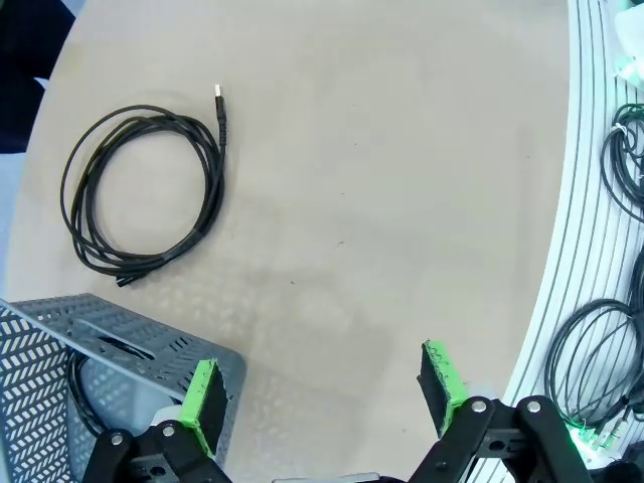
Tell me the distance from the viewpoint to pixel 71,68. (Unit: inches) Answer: Roughly 12.4 inches from the viewpoint.
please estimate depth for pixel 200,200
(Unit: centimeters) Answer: It's about 32.2 centimeters away.
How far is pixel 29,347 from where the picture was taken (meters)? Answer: Maybe 0.258 meters.
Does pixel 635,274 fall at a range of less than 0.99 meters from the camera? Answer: yes
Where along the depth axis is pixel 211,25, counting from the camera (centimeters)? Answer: I'd say 31.1 centimeters.
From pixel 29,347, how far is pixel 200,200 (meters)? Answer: The distance is about 0.227 meters.
